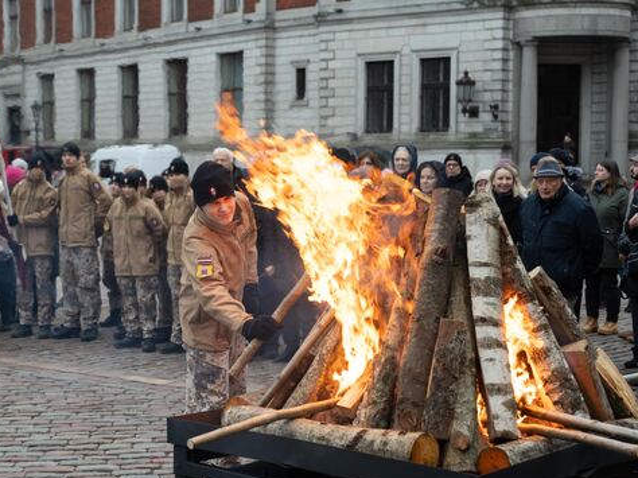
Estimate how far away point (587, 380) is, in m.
5.688
